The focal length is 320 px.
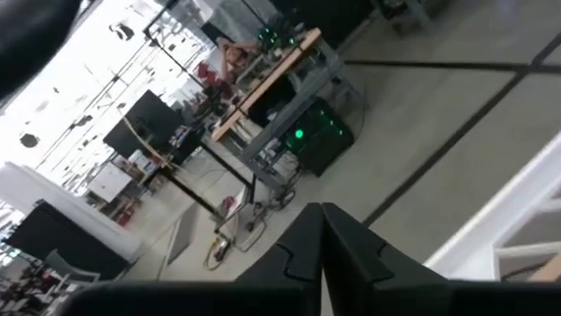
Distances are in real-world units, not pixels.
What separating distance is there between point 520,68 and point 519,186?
2034 mm

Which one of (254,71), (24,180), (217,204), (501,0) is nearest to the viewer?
(501,0)

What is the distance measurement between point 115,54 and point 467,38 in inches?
135.13

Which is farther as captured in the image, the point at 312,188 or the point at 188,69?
the point at 188,69

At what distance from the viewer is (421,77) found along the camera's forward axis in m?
2.438

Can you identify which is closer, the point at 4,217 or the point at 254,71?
the point at 254,71

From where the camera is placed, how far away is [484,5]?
2473mm

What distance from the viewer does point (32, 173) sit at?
385.9cm

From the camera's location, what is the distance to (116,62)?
3.561 m

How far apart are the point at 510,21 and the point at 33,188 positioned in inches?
199.65

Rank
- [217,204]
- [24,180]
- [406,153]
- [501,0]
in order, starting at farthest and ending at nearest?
[24,180] > [217,204] > [501,0] > [406,153]

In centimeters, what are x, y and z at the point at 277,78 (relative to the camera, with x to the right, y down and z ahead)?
(-2.5, -65.0, 260.6)

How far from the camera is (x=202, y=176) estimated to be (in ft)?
12.448

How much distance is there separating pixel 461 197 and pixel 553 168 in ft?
4.642

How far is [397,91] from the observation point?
8.388 feet

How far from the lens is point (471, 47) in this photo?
86.92 inches

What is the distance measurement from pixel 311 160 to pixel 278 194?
453mm

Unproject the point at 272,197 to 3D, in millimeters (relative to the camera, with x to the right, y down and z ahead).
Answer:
(-71, 351, 2809)

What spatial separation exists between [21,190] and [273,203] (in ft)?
10.739

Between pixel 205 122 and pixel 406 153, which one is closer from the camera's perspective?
pixel 406 153

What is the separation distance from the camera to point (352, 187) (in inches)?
82.26

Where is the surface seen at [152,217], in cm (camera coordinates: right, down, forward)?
(-186.6, 86.9, 468.9)

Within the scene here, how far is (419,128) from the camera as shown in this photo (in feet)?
6.562
